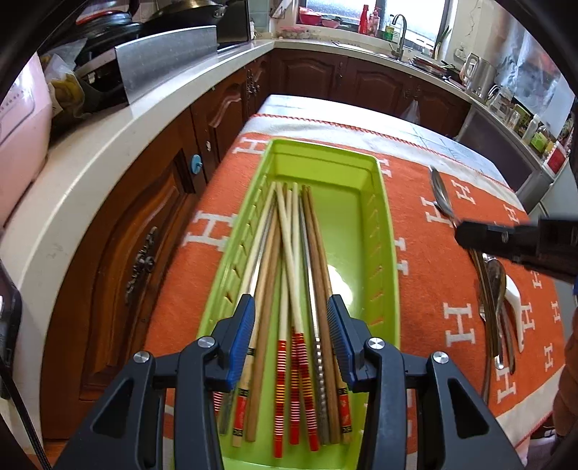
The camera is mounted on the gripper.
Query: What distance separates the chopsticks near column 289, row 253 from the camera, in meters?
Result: roughly 0.186 m
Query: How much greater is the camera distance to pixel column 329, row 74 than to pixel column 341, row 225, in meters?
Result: roughly 0.601 m
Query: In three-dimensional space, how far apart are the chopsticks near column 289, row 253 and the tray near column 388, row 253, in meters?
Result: roughly 0.080 m
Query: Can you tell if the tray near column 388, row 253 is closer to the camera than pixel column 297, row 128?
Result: yes
